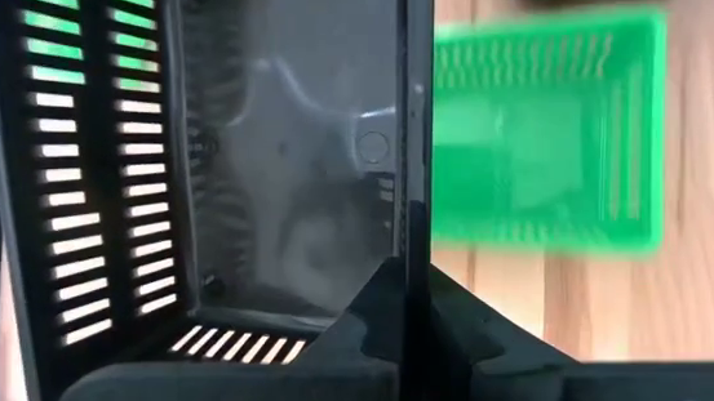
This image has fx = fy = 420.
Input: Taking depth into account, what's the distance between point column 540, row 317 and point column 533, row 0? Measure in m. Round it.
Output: I get 0.20 m.
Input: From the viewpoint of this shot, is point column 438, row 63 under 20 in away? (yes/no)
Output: Yes.
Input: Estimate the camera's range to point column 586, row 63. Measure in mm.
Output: 231 mm, roughly.
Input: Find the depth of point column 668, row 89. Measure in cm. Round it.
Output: I'd say 24 cm.
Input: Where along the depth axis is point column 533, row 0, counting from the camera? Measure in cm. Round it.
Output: Roughly 27 cm.
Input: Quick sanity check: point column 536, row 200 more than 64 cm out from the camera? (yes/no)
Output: No.
